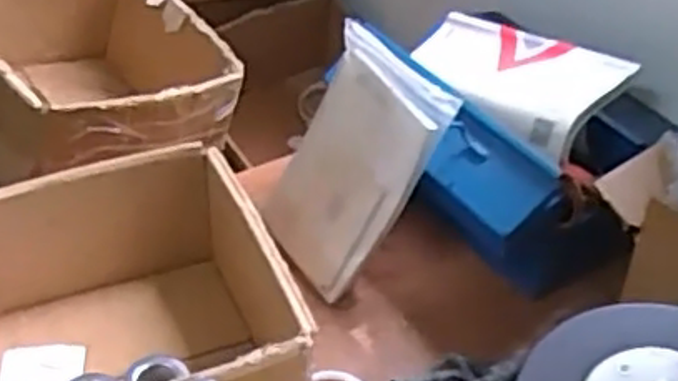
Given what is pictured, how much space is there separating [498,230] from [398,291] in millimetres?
169

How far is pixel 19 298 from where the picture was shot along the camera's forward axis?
3.424ft

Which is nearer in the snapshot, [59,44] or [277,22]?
[59,44]

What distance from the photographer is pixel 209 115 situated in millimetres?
1254

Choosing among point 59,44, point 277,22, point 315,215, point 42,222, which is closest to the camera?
point 42,222

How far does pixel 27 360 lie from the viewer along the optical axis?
1003 mm

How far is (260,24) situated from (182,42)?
26.1cm

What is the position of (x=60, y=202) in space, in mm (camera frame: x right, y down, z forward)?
(-298, 12, 1003)

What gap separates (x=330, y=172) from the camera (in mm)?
1123

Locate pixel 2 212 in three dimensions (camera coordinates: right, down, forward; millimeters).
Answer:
(-355, 22, 982)

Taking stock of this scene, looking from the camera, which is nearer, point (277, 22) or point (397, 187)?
point (397, 187)

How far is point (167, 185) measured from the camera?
1.051m

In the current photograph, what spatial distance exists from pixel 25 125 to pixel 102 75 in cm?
35.9

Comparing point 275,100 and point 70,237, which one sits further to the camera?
point 275,100

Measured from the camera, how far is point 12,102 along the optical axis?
107.8 cm

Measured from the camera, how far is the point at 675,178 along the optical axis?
3.203ft

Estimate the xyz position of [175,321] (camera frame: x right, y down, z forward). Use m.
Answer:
(-0.184, 0.149, 1.065)

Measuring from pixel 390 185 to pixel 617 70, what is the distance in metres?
0.264

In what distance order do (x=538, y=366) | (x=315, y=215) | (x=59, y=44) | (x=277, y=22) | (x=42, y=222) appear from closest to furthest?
(x=538, y=366) → (x=42, y=222) → (x=315, y=215) → (x=59, y=44) → (x=277, y=22)

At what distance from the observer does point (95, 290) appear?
3.590 feet

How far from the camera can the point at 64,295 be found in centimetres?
107.4

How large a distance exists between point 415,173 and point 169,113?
315 millimetres

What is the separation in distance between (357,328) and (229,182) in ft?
0.736
